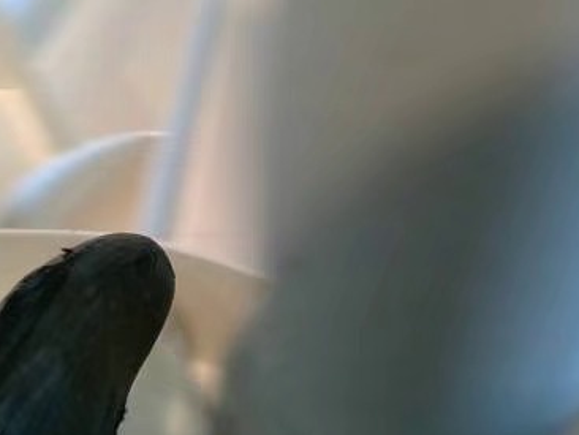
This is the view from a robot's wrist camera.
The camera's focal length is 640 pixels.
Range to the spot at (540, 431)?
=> 6.5cm
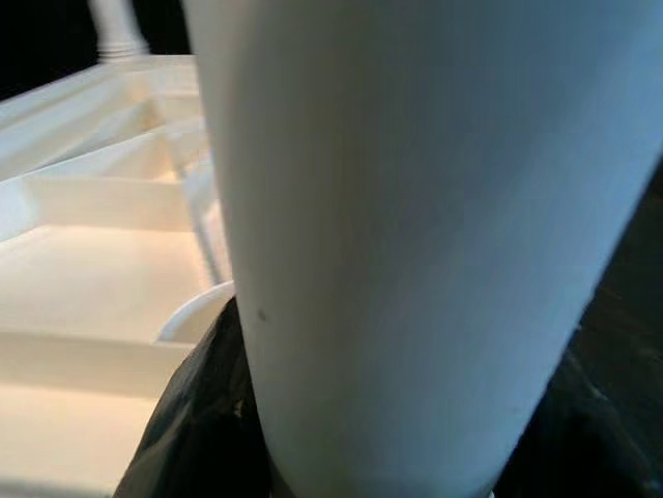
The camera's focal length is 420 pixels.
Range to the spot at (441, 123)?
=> 4.1cm
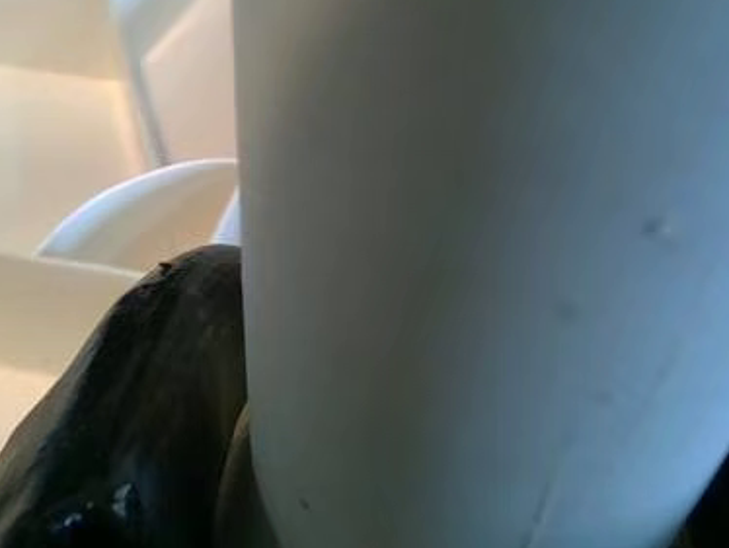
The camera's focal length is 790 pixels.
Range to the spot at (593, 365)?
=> 5.0cm
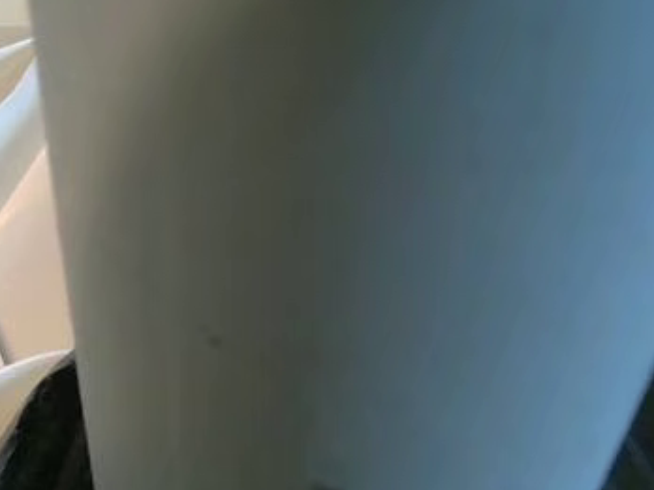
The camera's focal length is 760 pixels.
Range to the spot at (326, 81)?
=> 4.3cm
